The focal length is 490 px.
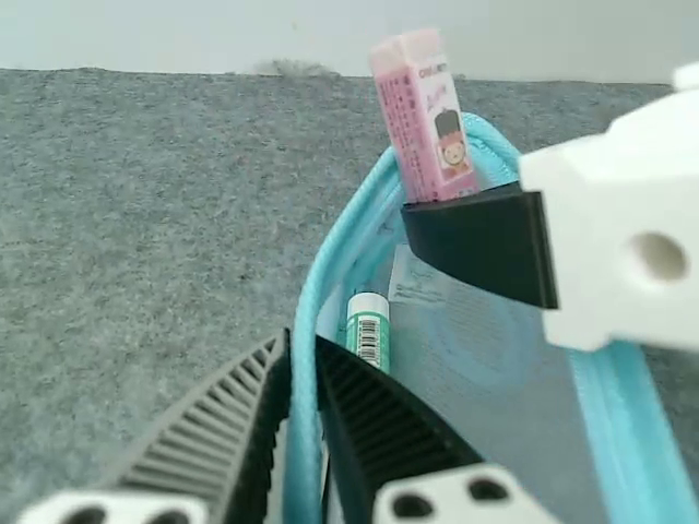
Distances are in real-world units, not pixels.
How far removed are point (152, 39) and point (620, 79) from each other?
548mm

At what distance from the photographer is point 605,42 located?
56.4 centimetres

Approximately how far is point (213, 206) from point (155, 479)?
35.2 centimetres

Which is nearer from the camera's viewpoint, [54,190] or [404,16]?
[54,190]

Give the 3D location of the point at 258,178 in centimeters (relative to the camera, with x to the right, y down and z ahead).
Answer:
(-7.8, -8.2, 43.6)

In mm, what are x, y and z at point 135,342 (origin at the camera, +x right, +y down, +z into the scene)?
(-140, 47, 330)

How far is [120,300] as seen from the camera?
0.349 meters

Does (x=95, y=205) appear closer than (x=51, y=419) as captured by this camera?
No

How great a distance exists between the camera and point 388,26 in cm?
55.3

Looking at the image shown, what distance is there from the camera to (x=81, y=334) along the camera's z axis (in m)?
0.331

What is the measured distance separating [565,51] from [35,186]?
1.860ft

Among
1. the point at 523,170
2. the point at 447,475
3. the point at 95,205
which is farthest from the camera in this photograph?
the point at 95,205

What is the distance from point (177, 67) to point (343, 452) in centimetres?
59.0

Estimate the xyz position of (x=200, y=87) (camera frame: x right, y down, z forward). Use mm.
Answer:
(-155, -195, 525)

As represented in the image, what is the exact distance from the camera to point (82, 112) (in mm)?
488

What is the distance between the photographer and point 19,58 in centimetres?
56.5

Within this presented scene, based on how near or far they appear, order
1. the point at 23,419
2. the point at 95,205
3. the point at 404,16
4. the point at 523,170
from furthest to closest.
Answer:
1. the point at 404,16
2. the point at 95,205
3. the point at 23,419
4. the point at 523,170

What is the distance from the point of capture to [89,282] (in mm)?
358

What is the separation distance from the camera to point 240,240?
0.390m

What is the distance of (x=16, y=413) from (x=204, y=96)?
350 mm

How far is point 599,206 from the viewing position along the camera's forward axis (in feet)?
0.301

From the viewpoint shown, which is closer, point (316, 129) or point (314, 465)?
point (314, 465)

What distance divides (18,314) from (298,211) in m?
0.214
